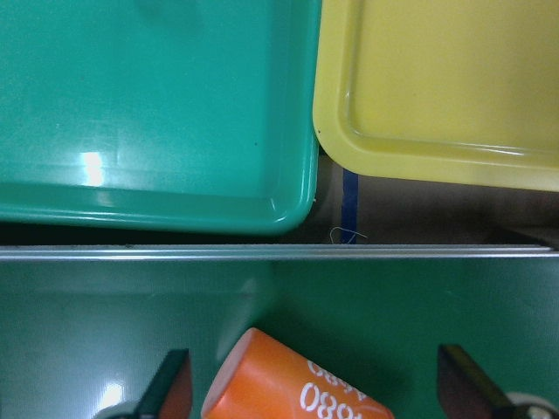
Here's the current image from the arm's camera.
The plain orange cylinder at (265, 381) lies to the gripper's left.
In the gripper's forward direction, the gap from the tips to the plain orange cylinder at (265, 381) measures 0.5 inches.
